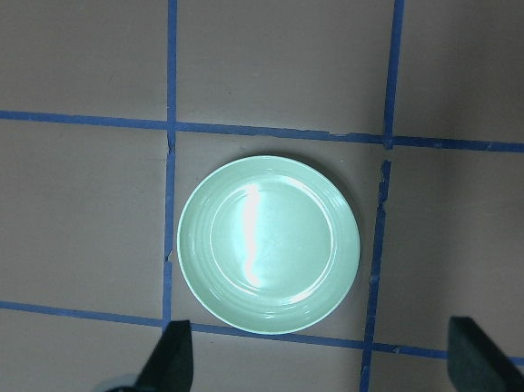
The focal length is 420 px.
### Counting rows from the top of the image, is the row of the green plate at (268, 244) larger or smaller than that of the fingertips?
Smaller.

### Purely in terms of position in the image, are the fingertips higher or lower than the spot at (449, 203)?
Lower.

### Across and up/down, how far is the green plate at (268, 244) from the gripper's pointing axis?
Left by 3.1 cm, down by 5.3 cm.

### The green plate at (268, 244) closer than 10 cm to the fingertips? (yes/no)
No.

